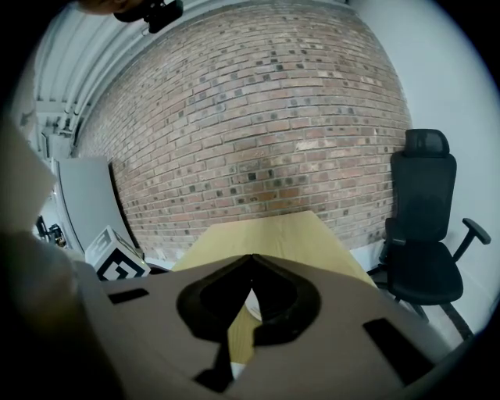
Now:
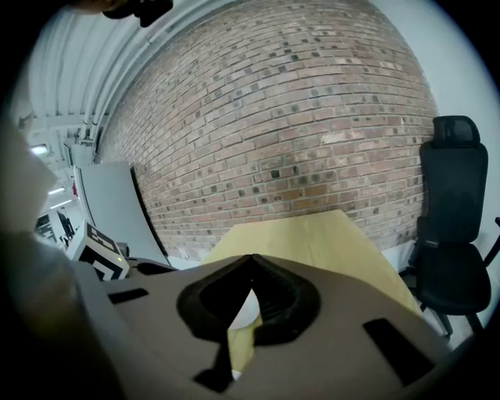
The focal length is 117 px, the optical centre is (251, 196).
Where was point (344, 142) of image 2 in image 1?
[317, 149]
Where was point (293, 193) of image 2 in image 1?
[268, 194]
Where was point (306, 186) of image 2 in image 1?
[280, 188]
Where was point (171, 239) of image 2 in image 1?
[148, 239]
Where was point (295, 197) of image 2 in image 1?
[270, 198]
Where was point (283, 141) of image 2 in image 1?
[260, 146]
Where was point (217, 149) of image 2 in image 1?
[197, 150]
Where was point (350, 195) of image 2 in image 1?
[321, 198]
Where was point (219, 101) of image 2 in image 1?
[203, 103]
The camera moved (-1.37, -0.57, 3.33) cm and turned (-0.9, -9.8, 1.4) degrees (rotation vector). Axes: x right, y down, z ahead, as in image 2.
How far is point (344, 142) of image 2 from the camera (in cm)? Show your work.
Match in image 1: (317, 149)
Lens distortion: too large to triangulate
Depth: about 44.6 cm
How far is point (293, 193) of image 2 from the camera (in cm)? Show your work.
Match in image 1: (268, 194)
Lens distortion: small
With the camera's turn undone = (268, 194) rotated by (0.9, 9.8, -1.4) degrees = (289, 191)
Shift in x = 289 - 293 = -4 px, too small to triangulate
Depth: about 58.6 cm
